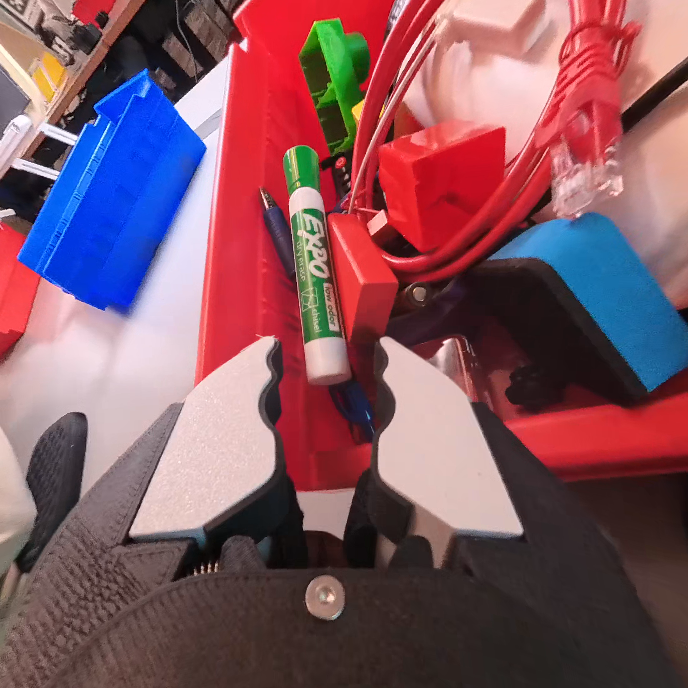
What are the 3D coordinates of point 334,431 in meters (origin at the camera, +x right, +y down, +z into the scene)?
(-0.005, 0.043, 0.158)

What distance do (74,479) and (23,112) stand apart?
615 mm

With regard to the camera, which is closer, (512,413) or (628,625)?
(628,625)

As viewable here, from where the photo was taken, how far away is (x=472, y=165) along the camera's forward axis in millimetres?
114

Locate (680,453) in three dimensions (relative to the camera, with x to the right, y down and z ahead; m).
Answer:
(0.085, 0.028, 0.087)

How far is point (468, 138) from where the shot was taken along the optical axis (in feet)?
0.363

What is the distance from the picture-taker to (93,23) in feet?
5.653

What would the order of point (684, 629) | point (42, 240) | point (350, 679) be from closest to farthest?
point (350, 679), point (684, 629), point (42, 240)

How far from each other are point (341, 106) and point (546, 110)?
0.540 ft

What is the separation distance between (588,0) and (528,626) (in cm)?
13.5

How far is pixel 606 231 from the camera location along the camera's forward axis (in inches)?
3.31

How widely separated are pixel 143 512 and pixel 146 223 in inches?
19.79

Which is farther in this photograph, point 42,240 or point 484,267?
point 42,240

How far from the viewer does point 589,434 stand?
9.7 cm

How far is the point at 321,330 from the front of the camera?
0.450 ft

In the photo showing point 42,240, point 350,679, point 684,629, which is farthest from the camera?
point 42,240

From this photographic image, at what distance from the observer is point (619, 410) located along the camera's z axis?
9.6 centimetres

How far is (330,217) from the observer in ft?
0.534

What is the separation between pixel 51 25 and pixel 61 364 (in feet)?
8.348

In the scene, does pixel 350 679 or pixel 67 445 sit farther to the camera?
pixel 67 445

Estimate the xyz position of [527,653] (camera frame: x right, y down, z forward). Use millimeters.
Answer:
(24, 41, 42)

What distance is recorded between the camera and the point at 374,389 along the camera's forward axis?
0.154 meters

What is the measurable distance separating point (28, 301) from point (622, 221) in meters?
1.070
